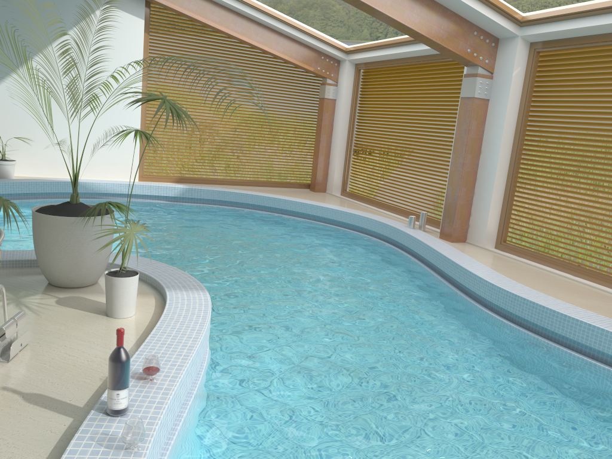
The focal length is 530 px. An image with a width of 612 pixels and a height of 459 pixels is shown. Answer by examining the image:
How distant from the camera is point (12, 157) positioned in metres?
10.2

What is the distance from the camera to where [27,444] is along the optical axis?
244 centimetres

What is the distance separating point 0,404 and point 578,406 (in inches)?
149

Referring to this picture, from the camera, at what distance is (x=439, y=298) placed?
20.2 feet

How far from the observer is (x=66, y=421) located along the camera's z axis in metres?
2.64

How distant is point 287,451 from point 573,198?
5823 mm

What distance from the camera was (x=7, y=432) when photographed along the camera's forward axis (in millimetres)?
2509

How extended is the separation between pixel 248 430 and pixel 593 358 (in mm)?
3399

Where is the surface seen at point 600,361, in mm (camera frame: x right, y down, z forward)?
(2646, 1190, 4764)

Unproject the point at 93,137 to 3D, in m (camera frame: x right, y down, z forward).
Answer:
(-4.28, -1.86, 10.67)

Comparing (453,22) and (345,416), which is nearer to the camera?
(345,416)

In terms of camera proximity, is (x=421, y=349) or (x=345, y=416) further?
(x=421, y=349)

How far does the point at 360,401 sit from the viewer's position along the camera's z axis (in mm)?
3643

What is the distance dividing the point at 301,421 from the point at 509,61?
6268mm

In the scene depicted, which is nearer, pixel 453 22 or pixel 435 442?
pixel 435 442

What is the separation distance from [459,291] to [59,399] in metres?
4.84

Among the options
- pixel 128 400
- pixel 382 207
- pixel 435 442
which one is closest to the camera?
pixel 128 400

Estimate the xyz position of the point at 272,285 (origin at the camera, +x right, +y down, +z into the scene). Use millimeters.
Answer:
(-381, 638, 5985)

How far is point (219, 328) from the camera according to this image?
4.64 metres

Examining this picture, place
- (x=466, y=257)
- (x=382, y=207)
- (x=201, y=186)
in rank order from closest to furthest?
(x=466, y=257) < (x=382, y=207) < (x=201, y=186)

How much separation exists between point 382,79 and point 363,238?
4071 mm

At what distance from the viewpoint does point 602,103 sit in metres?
6.78

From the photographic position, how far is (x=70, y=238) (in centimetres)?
430
